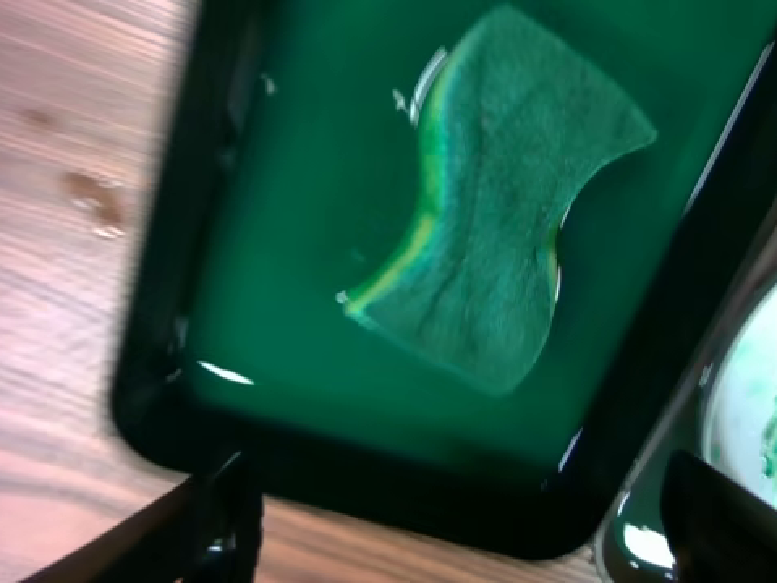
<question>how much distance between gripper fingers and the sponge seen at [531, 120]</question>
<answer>11.4 cm</answer>
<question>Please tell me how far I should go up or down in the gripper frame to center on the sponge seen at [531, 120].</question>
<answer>4.8 cm up</answer>
